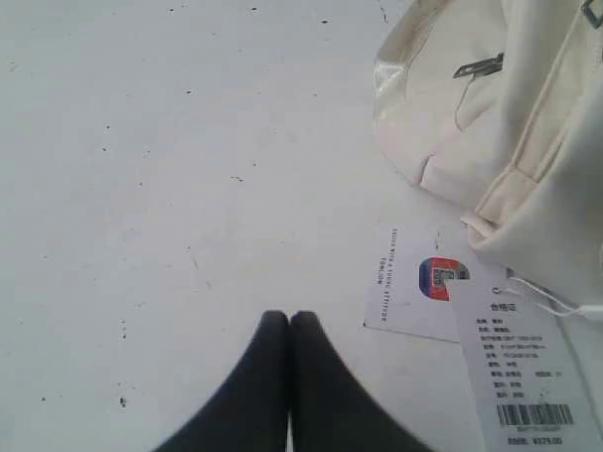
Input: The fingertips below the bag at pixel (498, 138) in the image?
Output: yes
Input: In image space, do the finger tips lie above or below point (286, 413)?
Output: above
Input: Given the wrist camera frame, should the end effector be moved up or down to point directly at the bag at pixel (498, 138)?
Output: up
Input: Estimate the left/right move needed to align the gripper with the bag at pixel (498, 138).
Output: 3.2 inches right
